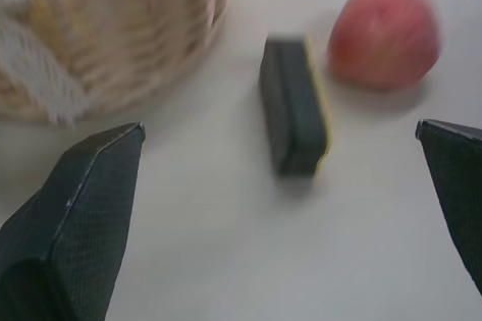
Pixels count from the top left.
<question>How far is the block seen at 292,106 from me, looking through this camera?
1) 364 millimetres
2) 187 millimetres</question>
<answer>2) 187 millimetres</answer>
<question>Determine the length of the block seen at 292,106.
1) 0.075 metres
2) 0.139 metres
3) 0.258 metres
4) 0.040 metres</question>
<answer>1) 0.075 metres</answer>
